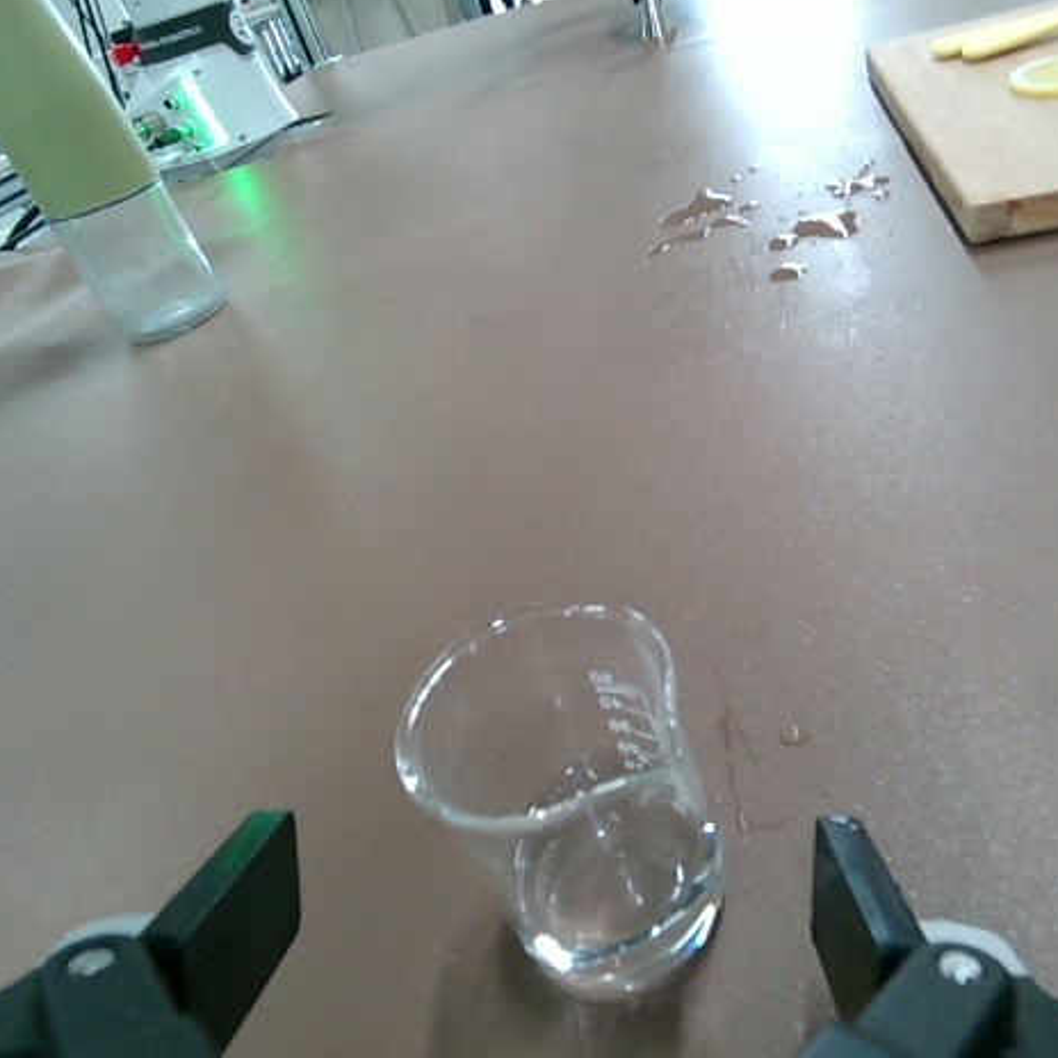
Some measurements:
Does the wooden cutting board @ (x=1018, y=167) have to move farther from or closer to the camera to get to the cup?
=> Closer
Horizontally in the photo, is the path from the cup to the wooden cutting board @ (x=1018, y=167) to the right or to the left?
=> Right
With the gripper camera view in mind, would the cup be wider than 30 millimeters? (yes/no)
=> Yes
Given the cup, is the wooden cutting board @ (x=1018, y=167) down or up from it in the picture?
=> Up
